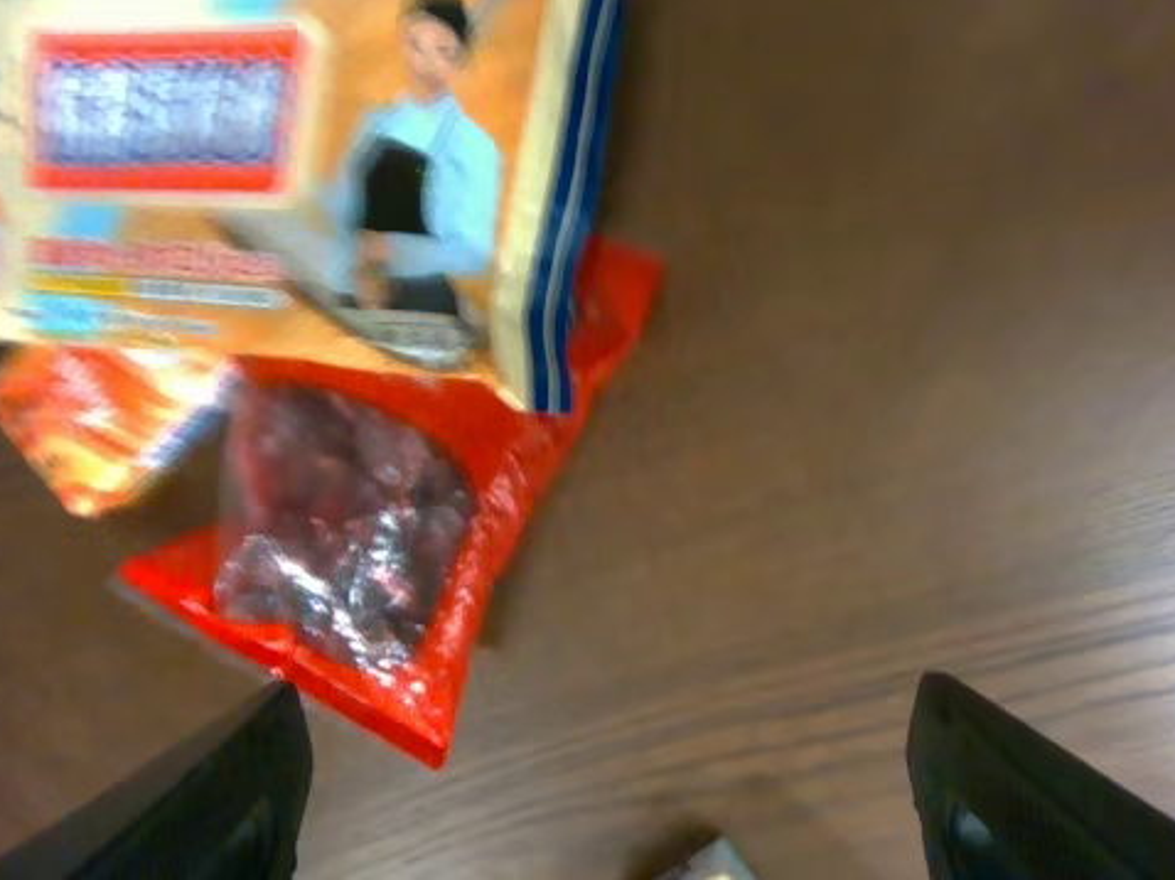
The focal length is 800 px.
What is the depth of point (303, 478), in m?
0.232
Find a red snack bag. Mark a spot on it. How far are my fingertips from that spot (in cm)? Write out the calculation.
Where the fingertips would meet: pixel (605, 721), depth: about 9.5 cm
Red snack bag: pixel (392, 465), depth: about 22.9 cm
Forward = object depth - fingertip depth = 22.9 - 9.5 = 13.4 cm
Right of the fingertips: about -6.2 cm
Down from the fingertips: about -2.6 cm
Straight-line distance = sqrt(forward^2 + right^2 + down^2) = sqrt(13.4^2 + (-6.2)^2 + (-2.6)^2) = 15.0 cm
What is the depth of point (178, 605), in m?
0.237
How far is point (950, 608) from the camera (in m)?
0.243
